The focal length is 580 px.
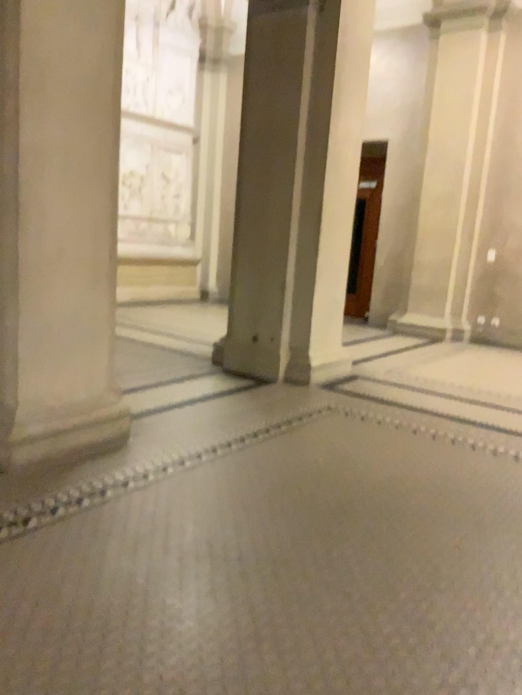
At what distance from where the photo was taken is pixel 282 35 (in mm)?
4582

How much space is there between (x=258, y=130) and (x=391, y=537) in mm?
3569

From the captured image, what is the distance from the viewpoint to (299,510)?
2.50 metres

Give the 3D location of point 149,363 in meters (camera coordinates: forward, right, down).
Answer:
(4.86, -0.92, 0.20)

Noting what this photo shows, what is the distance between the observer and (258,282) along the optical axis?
4957 mm

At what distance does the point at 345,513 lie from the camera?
251 centimetres

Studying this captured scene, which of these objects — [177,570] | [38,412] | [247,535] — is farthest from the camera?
[38,412]

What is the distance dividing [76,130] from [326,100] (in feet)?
7.83

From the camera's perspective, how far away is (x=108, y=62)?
290cm

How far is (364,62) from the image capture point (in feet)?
15.8

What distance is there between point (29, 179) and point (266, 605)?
2.12m

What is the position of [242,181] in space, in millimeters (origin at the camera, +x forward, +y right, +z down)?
(4961, -153, -1343)

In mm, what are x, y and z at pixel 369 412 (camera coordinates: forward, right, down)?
(3982, 748, 497)

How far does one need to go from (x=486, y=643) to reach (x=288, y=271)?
11.5ft

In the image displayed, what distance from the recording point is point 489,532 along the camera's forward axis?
8.05ft

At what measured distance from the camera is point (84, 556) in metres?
2.06

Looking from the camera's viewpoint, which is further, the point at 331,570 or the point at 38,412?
the point at 38,412

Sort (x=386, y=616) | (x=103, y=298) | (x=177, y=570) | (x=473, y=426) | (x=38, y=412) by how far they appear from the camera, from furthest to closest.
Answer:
(x=473, y=426)
(x=103, y=298)
(x=38, y=412)
(x=177, y=570)
(x=386, y=616)

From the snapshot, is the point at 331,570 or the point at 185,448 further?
the point at 185,448

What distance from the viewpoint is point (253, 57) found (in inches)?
188

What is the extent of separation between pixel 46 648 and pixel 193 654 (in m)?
0.40

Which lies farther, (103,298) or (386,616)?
(103,298)

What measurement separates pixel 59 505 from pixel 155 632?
2.99ft
